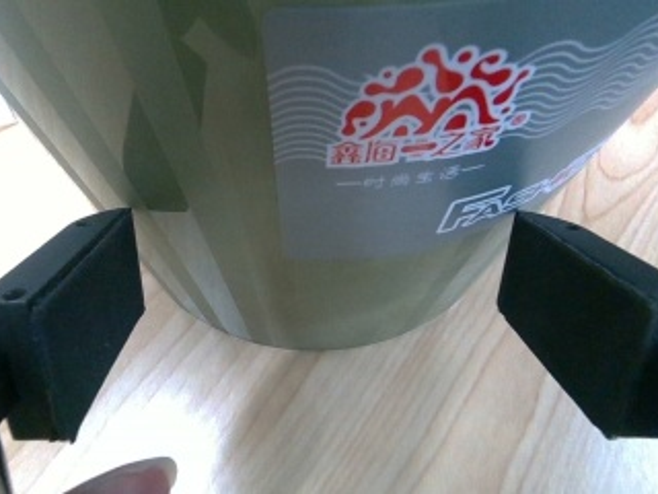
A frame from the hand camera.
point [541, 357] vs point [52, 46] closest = Point [52, 46].
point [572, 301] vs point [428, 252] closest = Point [572, 301].
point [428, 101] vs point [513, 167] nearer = Point [428, 101].
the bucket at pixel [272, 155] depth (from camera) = 7cm.
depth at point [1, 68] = 8cm.
